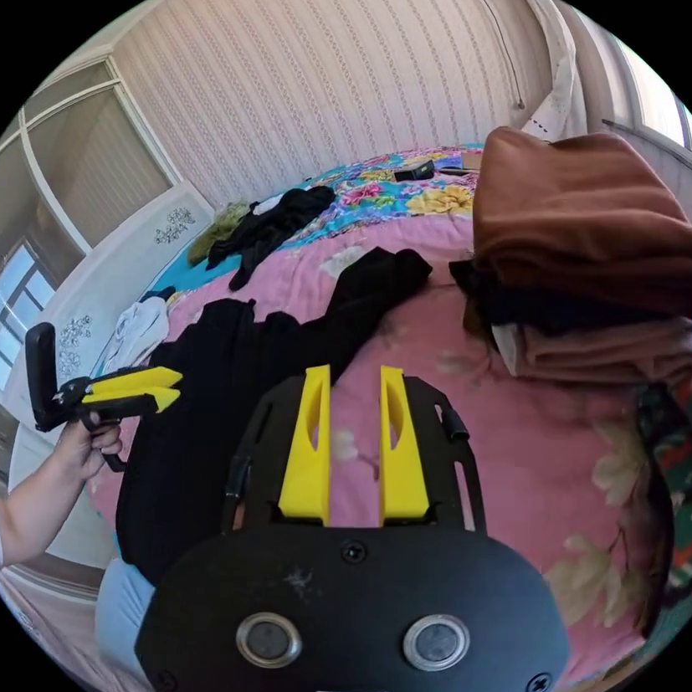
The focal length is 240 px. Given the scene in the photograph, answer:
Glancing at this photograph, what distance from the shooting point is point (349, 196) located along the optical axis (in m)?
0.77

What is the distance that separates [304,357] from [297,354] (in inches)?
0.61

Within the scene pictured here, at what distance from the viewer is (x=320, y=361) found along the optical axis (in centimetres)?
30.4

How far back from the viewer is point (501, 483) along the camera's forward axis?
0.529 feet

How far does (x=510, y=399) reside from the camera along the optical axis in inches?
8.05

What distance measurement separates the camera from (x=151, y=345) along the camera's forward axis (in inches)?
22.64

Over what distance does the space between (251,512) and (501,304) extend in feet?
0.82

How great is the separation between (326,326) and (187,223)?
1.78 metres

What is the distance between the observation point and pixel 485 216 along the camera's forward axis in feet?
0.50

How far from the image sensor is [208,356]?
0.38m

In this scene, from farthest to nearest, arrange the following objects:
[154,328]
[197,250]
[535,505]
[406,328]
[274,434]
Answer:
[197,250], [154,328], [406,328], [535,505], [274,434]

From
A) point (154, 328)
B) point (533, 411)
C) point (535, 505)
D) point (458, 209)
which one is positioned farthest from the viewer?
point (154, 328)

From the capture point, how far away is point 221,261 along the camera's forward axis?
2.760ft

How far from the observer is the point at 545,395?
0.625ft

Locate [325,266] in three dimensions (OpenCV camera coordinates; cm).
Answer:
(-4.4, -16.5, 47.6)

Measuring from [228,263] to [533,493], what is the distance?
97.0cm

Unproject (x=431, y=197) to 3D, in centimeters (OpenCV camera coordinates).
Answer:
(23.0, -42.0, 56.3)

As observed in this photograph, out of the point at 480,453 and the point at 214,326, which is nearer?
the point at 480,453

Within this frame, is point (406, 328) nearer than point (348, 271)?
Yes

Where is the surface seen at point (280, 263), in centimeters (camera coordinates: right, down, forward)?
(-16.7, -21.4, 57.8)

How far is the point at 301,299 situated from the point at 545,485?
45.0cm

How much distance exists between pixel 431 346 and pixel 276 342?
230 mm

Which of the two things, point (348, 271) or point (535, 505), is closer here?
point (535, 505)
